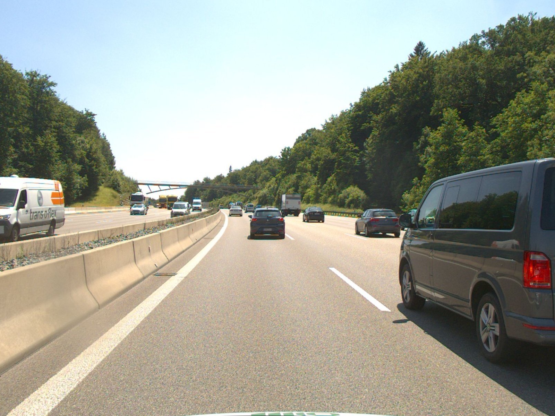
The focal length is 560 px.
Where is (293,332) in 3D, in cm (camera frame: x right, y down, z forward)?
(20, 147, 696)

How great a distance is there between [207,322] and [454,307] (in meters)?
3.15

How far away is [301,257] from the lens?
17044mm

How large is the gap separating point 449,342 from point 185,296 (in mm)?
4778

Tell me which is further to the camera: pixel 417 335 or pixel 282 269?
pixel 282 269

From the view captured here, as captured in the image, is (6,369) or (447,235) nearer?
(6,369)

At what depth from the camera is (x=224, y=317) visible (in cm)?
784

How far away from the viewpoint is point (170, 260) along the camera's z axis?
15.5m

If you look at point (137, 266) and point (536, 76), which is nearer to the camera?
point (137, 266)

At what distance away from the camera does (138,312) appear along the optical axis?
8099mm

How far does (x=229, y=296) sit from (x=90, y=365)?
431 cm

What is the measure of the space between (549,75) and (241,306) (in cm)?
6326

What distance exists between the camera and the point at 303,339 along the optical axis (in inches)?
260

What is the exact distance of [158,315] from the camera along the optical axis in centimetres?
792

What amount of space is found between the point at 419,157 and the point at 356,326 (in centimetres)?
6927

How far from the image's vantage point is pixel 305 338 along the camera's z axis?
6621 millimetres

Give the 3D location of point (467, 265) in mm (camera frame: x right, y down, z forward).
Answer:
(2122, 615, 6322)

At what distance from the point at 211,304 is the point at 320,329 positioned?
2.38 meters

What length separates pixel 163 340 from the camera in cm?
631

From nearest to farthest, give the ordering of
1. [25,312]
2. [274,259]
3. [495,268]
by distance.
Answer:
[495,268]
[25,312]
[274,259]

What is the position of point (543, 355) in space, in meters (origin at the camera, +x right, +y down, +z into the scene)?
(2.22, 1.17, 4.73)

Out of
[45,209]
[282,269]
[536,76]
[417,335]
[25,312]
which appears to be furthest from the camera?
[536,76]

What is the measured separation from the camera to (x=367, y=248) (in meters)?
20.9
